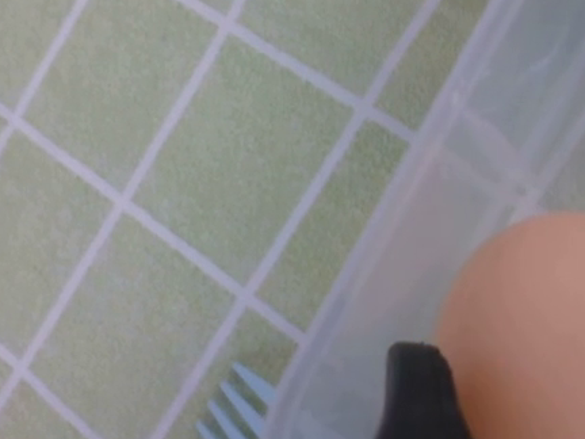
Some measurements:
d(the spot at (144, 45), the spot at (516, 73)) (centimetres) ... 9
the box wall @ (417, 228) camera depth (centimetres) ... 16
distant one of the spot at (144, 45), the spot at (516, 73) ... spot at (144, 45)
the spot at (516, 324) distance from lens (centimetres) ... 12
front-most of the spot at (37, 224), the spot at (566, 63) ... spot at (566, 63)
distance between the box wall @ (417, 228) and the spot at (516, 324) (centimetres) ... 4
